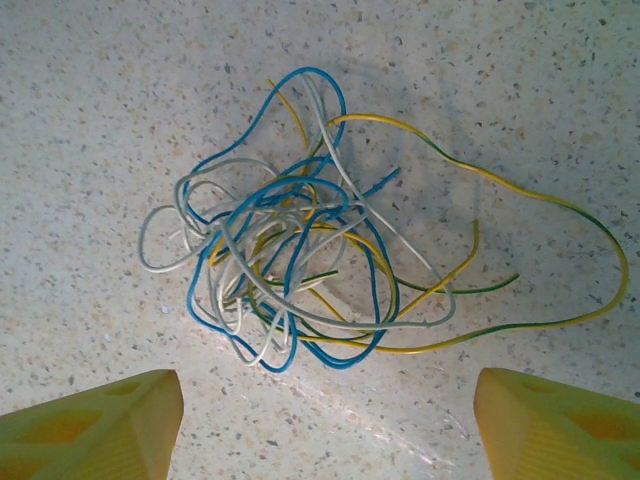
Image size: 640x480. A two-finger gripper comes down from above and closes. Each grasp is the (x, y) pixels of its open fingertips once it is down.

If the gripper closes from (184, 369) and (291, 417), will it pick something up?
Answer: No

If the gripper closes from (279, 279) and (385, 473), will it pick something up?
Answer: No

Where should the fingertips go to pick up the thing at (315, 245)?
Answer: [[240, 189], [349, 379]]

